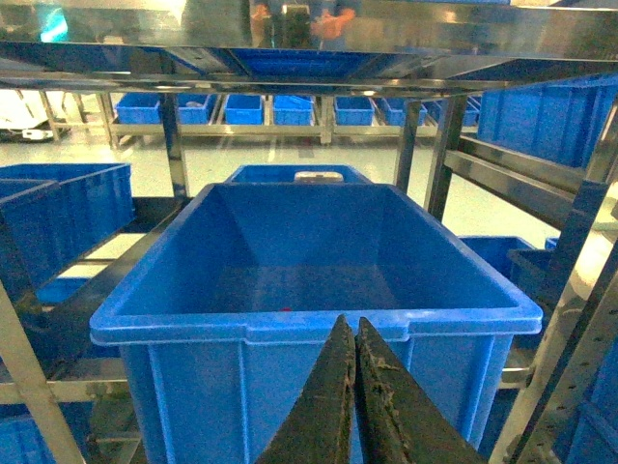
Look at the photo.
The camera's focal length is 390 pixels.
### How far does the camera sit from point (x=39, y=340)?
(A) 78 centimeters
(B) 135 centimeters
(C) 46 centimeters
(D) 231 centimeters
C

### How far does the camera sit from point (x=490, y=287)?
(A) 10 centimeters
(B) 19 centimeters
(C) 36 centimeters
C

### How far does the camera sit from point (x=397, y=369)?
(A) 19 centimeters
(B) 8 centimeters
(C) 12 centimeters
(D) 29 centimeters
B

